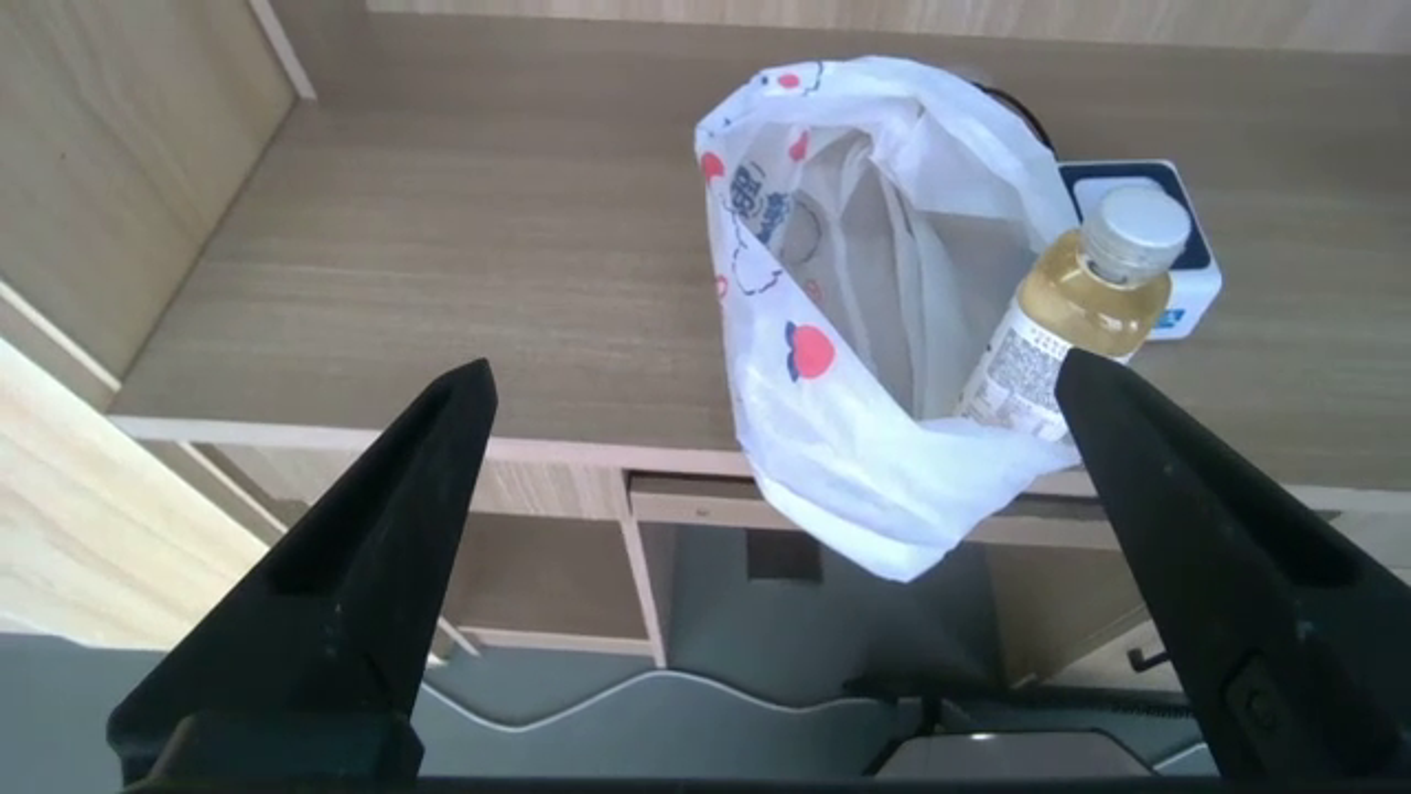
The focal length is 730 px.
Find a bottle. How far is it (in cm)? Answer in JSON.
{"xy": [1094, 290], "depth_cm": 31.5}
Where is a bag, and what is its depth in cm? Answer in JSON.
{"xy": [889, 208], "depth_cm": 53.3}
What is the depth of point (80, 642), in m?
1.074
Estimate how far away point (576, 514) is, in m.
0.554
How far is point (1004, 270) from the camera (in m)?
0.474
